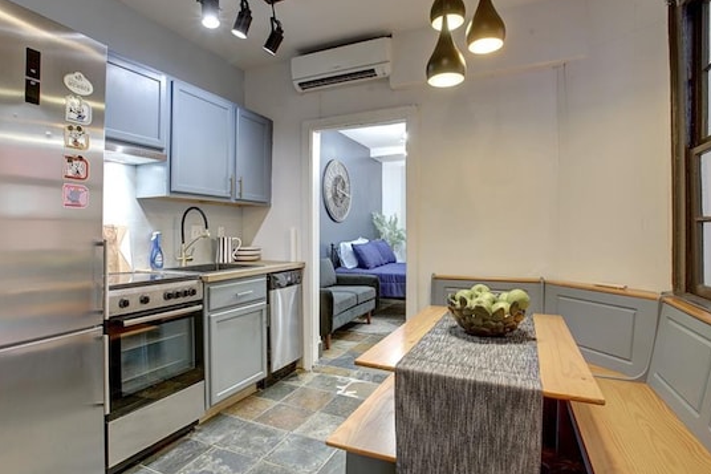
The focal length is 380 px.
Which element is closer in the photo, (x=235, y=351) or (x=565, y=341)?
(x=565, y=341)

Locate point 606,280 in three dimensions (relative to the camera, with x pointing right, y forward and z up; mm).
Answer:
(1579, 2512, -277)

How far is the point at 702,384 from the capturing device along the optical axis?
60.1 inches

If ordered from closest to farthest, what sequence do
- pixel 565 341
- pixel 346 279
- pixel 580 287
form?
pixel 565 341, pixel 580 287, pixel 346 279

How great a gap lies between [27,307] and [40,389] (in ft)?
1.15

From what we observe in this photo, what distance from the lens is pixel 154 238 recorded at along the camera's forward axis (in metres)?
2.70

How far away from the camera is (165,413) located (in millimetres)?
2102

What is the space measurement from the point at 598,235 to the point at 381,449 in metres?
2.08

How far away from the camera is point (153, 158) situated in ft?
7.91

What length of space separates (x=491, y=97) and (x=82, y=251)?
2.75 m

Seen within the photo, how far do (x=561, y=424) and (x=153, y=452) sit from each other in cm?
220

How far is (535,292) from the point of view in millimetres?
2713

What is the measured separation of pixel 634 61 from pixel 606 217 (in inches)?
36.8

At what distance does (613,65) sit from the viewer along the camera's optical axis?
2484 millimetres

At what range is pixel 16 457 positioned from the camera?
144cm

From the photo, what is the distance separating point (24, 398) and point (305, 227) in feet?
7.50

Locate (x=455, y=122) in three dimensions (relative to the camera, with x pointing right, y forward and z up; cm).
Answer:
(75, 297, 87)

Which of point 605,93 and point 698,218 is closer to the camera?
point 698,218

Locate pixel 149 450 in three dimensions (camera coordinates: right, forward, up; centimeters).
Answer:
(-114, 206, -117)

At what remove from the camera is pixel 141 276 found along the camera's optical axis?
2.27 meters

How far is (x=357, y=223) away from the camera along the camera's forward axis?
6.58 meters

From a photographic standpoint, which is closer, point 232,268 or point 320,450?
point 320,450

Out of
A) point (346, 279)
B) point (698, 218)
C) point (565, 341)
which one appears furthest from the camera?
point (346, 279)
